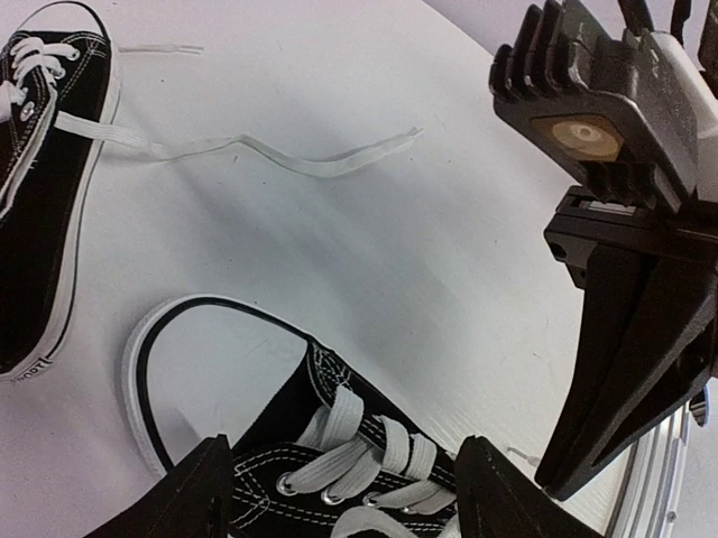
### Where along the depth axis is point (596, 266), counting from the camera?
About 0.107 metres

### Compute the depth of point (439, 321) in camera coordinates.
About 0.220 metres

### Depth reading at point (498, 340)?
About 0.233 metres

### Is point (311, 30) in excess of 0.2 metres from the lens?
Yes

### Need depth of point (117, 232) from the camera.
About 0.167 metres

